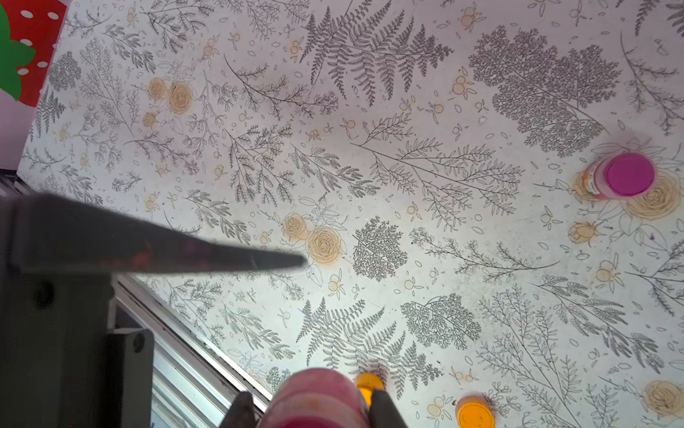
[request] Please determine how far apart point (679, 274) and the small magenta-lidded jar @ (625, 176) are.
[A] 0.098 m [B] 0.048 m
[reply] A
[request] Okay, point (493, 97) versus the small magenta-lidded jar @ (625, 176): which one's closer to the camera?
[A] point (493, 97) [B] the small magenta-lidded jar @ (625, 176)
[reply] B
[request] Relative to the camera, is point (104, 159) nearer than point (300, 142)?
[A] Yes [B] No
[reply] B
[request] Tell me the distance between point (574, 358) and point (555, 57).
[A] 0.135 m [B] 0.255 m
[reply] B
